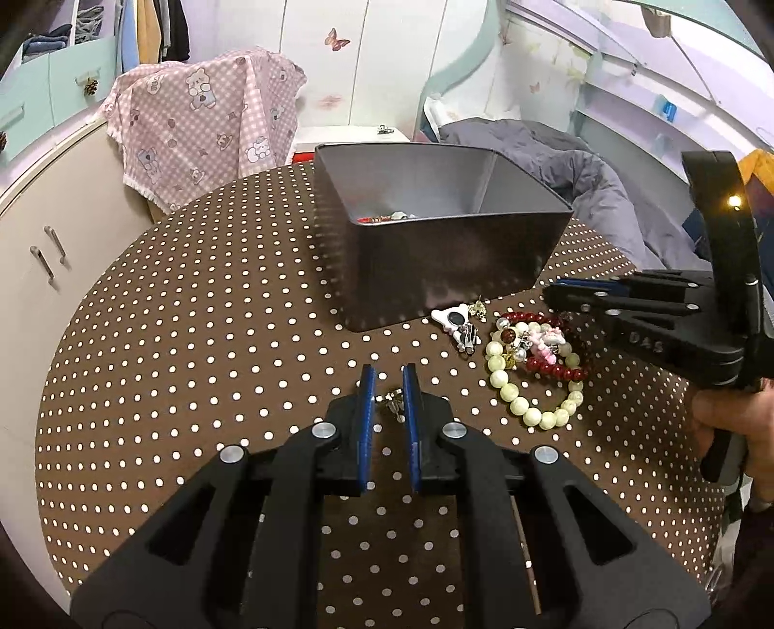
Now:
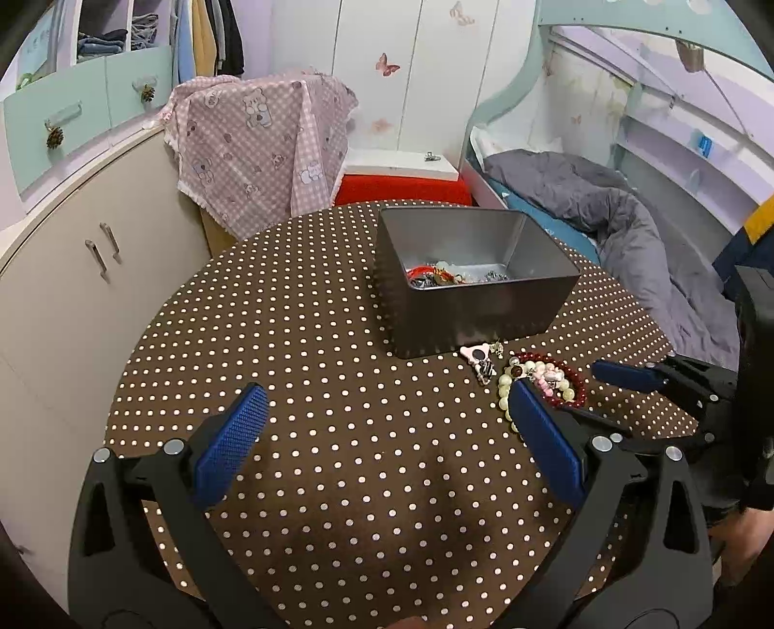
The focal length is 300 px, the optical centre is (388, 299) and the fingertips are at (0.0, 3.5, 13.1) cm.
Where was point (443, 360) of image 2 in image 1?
[410, 330]
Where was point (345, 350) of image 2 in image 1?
[281, 326]
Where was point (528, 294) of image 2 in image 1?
[508, 236]
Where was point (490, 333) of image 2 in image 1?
[467, 292]
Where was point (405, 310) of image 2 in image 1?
[355, 265]
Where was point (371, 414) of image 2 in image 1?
[319, 410]
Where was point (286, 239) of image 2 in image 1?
[216, 206]
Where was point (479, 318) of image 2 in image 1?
[451, 272]
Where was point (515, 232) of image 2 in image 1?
[486, 171]
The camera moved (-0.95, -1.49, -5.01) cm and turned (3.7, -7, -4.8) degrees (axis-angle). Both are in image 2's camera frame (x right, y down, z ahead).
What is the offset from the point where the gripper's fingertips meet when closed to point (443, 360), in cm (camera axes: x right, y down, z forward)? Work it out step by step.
In image 1: (410, 330)
Lens distortion: small
Corrected for the turn = (410, 330) rotated by (-3.7, 7, 4.8) degrees = (444, 354)
Parallax in y = 354 - 360 = -6 px, too small to triangulate
Estimated depth: about 20.9 cm
Right of the camera: about 4.0 cm
Down from the camera: about 4.4 cm
Offset = (right, down, depth) - fingertips = (4.0, 4.4, 20.9) - (0.0, 3.5, 13.1) = (4.0, 0.9, 7.8) cm
Between the fingers? no
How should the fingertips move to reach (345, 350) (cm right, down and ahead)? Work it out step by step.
In image 1: (281, 326)
Lens distortion: too large to triangulate
Estimated depth: about 20.7 cm
Right of the camera = (x - centre x) * depth / focal length = (345 - 388) * 20.7 / 300 = -3.0 cm
Down from the camera = (y - centre y) * depth / focal length = (350 - 299) * 20.7 / 300 = 3.5 cm
Offset = (right, down, depth) - fingertips = (-3.0, 3.5, 20.7) - (0.0, 3.5, 13.1) = (-3.0, 0.0, 7.6) cm
Between the fingers? no
